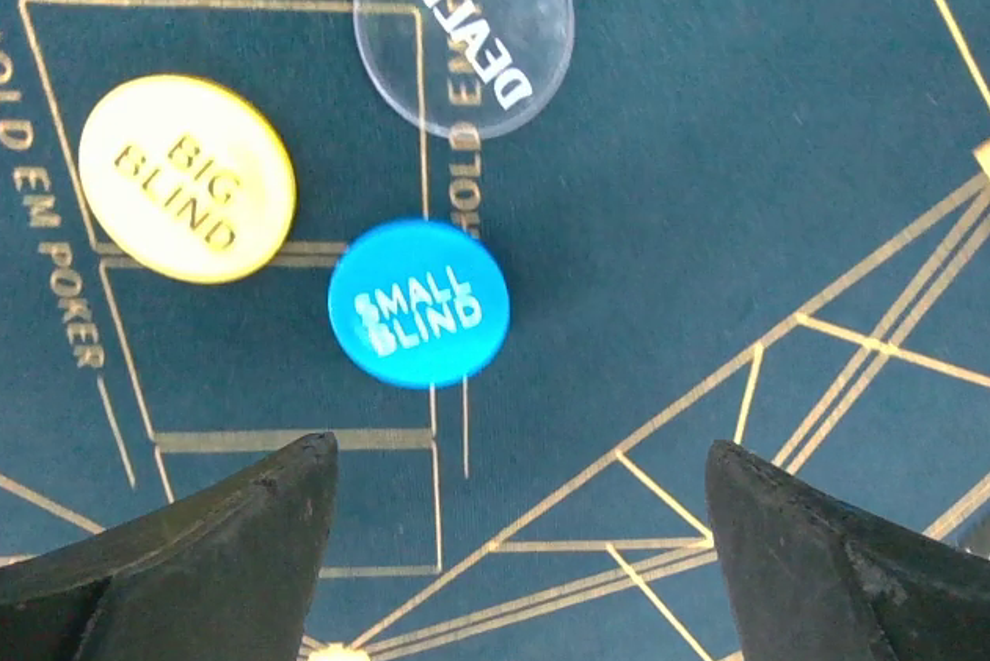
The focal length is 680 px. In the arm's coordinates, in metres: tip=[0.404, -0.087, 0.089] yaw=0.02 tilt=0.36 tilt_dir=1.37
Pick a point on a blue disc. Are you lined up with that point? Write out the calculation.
Blue disc: pixel (418, 294)
Going straight down, the gripper lands at: (504, 338)
Error right in the picture ~ -0.024 m
Error up in the picture ~ 0.014 m
Picture right, in the arm's axes = (cos(yaw), sin(yaw)) = (cos(0.02), sin(0.02)) = (1.000, 0.020)
Picture up, in the arm's axes = (-sin(yaw), cos(yaw)) = (-0.020, 1.000)
Move = error right * picture right + error up * picture up = -0.024 * (1.000, 0.020) + 0.014 * (-0.020, 1.000) = (-0.024, 0.014) m
Target = tip + move = (0.404, -0.087) + (-0.024, 0.014) = (0.380, -0.073) m
Length of the move = sqrt((-0.024)**2 + 0.014**2) = 0.028 m
Lined up (within 0.02 m)? 0.028 >= 0.02, so no
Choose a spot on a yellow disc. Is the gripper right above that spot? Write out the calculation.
Yellow disc: pixel (187, 179)
Going straight down, the gripper lands at: (504, 338)
Error right in the picture ~ -0.077 m
Error up in the picture ~ 0.048 m
Picture right, in the arm's axes = (cos(yaw), sin(yaw)) = (cos(0.02), sin(0.02)) = (1.000, 0.020)
Picture up, in the arm's axes = (-sin(yaw), cos(yaw)) = (-0.020, 1.000)
Move = error right * picture right + error up * picture up = -0.077 * (1.000, 0.020) + 0.048 * (-0.020, 1.000) = (-0.078, 0.046) m
Target = tip + move = (0.404, -0.087) + (-0.078, 0.046) = (0.326, -0.041) m
Length of the move = sqrt((-0.078)**2 + 0.046**2) = 0.091 m
Lined up (within 0.02 m)? 0.091 >= 0.02, so no
